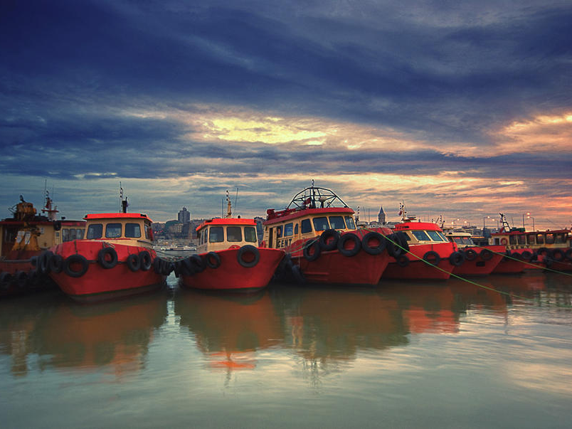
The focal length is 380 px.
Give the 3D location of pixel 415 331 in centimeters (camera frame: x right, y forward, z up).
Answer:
(263, 783, -240)

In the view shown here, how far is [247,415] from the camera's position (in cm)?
391

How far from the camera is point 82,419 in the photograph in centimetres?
384

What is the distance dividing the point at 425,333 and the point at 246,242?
28.6 feet

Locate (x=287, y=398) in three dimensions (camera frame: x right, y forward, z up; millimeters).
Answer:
(11, 4380, -2120)

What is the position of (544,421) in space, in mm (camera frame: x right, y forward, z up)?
(2560, 3828, -2053)

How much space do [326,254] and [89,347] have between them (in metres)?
9.59

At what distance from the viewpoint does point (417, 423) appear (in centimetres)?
376

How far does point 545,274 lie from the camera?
895 inches

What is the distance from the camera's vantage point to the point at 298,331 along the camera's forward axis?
25.8 ft

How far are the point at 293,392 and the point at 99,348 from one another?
3945 millimetres

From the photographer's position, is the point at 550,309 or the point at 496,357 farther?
the point at 550,309

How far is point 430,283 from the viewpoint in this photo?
17.4 meters

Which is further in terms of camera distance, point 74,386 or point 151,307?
point 151,307

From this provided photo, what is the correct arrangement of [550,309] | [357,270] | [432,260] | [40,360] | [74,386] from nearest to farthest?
[74,386], [40,360], [550,309], [357,270], [432,260]

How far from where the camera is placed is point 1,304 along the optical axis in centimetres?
1160

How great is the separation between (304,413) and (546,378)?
10.9 feet

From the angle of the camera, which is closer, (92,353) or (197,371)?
(197,371)

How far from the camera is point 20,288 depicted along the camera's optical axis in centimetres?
1267

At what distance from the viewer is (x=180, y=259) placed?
14.9 meters

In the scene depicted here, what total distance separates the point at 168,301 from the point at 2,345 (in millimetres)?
6032

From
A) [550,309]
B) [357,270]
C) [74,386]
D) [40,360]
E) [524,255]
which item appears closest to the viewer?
[74,386]

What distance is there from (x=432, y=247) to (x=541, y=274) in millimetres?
9814
